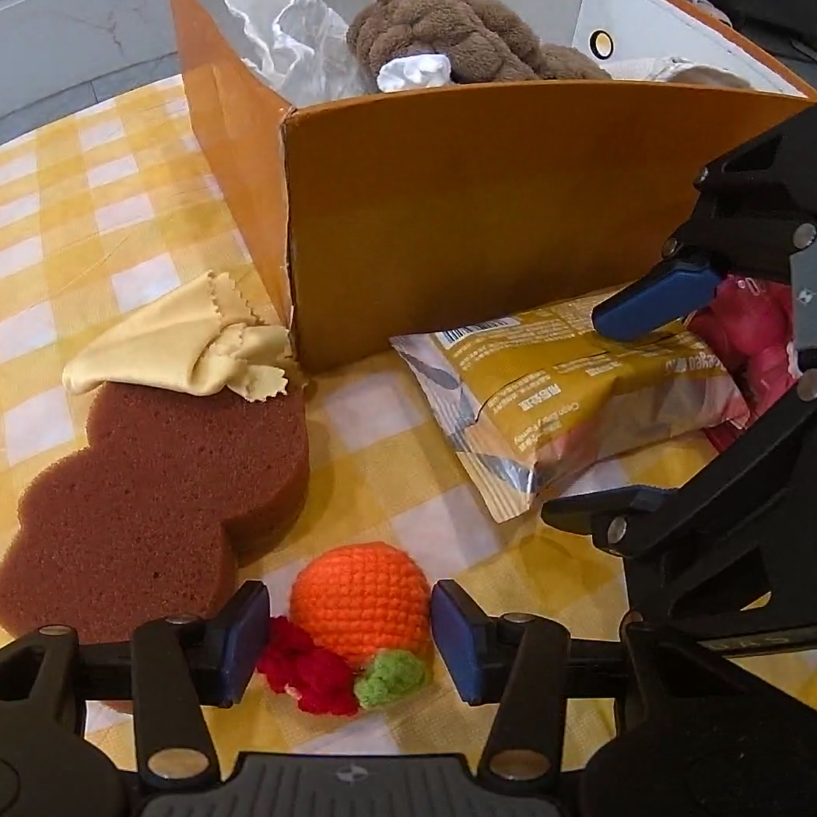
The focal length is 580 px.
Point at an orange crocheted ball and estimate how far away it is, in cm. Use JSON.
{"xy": [363, 598], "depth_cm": 14.9}
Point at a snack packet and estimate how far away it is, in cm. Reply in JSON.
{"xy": [532, 398], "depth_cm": 17.5}
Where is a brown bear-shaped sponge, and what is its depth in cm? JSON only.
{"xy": [138, 528], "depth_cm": 16.1}
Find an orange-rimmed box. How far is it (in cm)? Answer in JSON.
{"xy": [402, 212], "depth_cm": 16.7}
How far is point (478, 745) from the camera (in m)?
0.163
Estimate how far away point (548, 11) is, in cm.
30.3
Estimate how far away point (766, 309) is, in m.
0.172
